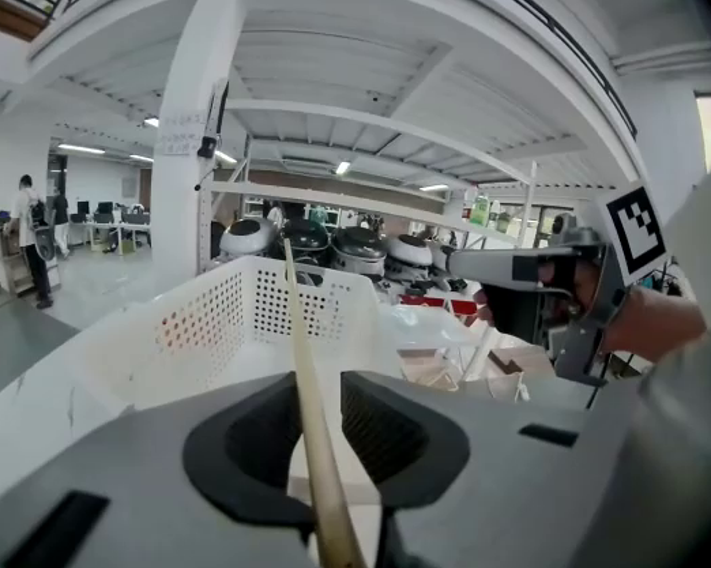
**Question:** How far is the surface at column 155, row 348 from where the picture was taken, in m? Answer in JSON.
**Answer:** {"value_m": 0.160}

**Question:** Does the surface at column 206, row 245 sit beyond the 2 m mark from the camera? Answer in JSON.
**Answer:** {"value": false}

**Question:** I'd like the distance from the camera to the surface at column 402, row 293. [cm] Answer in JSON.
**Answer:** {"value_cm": 112.8}

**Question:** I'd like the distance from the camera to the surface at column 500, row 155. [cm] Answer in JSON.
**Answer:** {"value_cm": 278.9}

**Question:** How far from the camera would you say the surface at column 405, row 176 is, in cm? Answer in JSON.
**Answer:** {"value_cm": 493.2}

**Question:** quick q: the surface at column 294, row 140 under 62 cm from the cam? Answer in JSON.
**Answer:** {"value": false}

